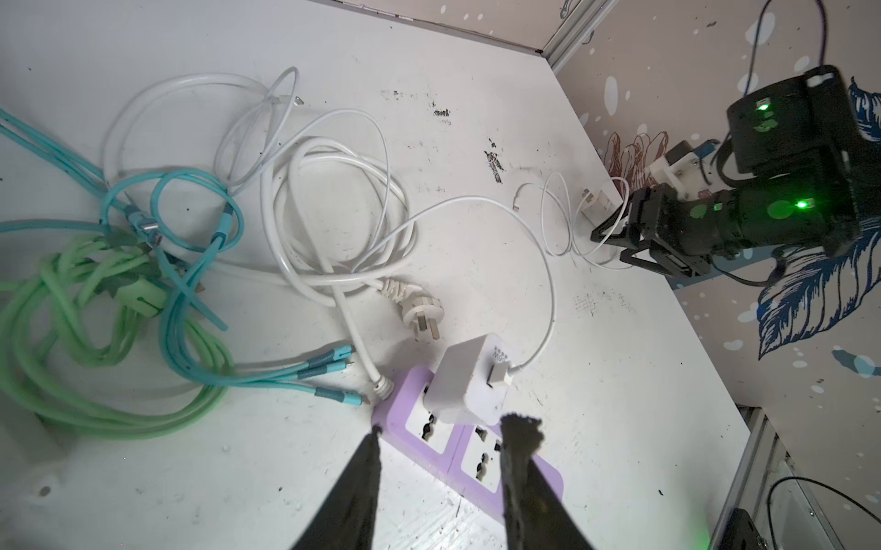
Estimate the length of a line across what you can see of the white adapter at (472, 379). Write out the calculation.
Real span ~ 5.1 cm
Edges: (437, 369), (507, 389)
Span in the image = sqrt((507 - 437)**2 + (389 - 369)**2) = 73 px
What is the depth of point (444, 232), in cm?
32.7
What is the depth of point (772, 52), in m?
0.43
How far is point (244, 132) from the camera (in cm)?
26.0
